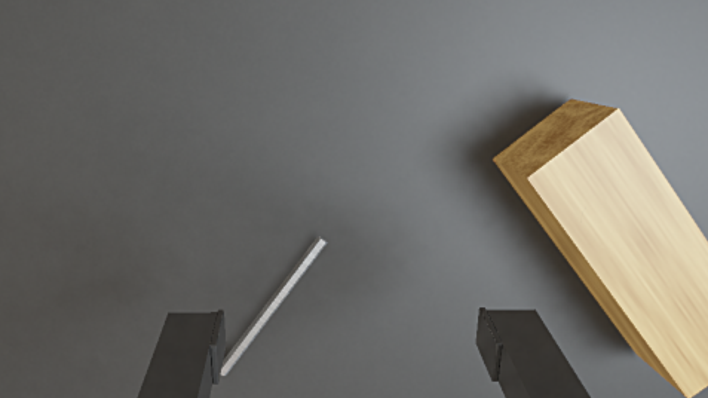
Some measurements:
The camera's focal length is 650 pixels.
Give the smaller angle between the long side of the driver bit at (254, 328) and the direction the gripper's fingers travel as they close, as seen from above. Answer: 53°
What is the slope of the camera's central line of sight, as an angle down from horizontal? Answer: 74°
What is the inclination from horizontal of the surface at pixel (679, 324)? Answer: 0°
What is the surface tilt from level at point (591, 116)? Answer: 90°
